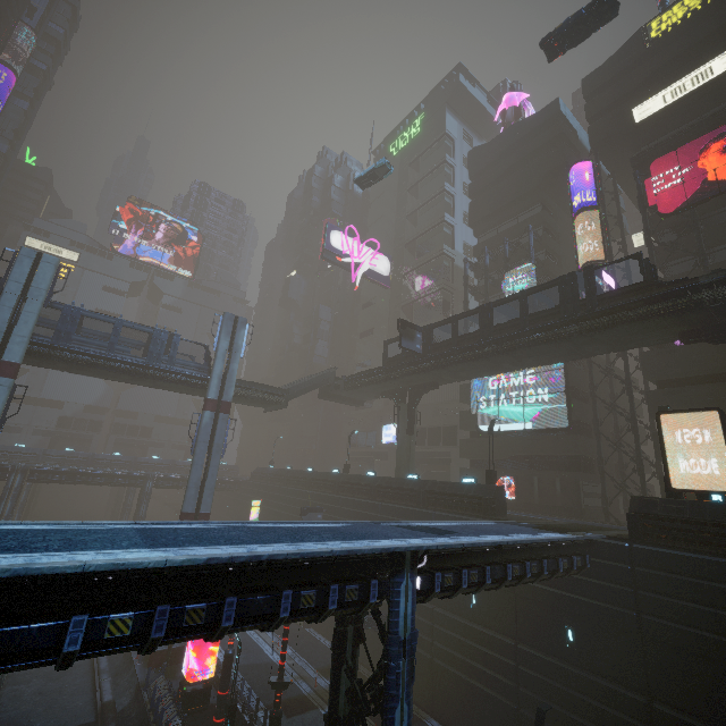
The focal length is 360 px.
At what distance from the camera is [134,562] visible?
6.52 m

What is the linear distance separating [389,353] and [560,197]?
31052mm

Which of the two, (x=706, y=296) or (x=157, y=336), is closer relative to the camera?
(x=706, y=296)

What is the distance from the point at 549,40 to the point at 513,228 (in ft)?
60.1

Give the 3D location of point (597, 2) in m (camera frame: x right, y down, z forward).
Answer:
(14.80, -22.76, 22.94)

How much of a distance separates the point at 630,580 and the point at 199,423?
97.1 ft

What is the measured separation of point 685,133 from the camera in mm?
28625

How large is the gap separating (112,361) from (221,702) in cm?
2358

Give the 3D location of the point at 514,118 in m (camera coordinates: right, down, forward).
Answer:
(19.54, -31.55, 46.84)

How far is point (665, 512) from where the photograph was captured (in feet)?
54.7

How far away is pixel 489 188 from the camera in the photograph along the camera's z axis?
45.7m

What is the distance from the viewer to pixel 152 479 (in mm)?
49719

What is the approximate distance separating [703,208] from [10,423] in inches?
4212

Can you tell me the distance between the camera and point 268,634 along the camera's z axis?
3212 cm

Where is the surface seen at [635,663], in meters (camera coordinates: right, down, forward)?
(11.97, 13.17, 15.93)

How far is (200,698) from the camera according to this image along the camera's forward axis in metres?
21.5

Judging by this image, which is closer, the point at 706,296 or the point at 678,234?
the point at 706,296

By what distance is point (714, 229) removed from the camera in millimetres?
26781

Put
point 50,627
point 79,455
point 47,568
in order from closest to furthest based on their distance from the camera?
point 47,568 < point 50,627 < point 79,455

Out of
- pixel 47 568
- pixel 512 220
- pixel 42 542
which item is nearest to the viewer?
pixel 47 568

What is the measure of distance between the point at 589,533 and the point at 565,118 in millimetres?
42991

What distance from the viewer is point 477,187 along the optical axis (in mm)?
46375

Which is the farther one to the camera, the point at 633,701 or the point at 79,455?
the point at 79,455
